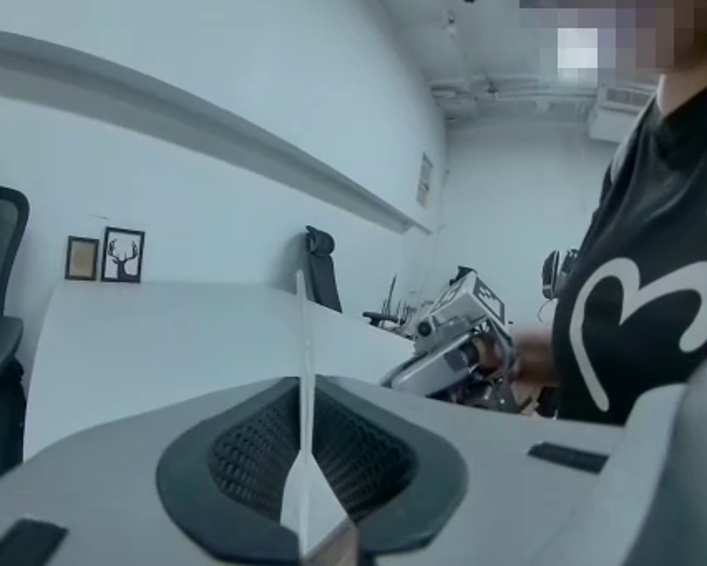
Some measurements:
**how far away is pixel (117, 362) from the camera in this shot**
31.2 cm

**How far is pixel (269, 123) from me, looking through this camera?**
84.7 cm

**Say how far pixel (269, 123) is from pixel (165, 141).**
41.3 cm

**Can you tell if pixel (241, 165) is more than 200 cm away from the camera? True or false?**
false

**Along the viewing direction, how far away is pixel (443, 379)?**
21.6 cm

